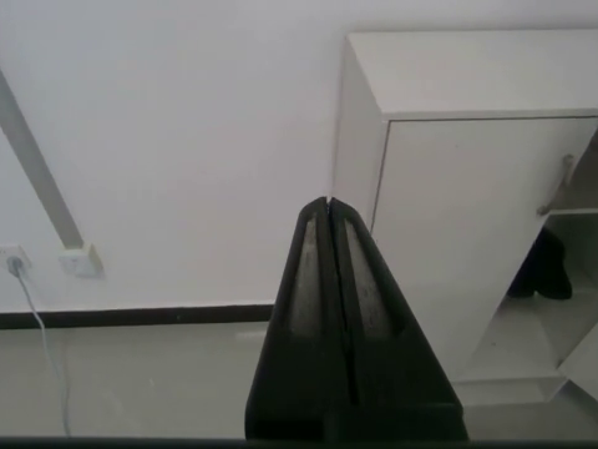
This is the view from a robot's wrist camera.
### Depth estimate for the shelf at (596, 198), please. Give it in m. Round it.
0.69m

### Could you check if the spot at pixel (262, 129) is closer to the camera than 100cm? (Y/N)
Y

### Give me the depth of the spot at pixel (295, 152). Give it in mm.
829mm

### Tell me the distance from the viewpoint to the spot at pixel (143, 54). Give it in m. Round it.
0.68m

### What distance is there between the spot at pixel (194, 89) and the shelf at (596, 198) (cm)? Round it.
73cm

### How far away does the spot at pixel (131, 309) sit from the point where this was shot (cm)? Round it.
113cm

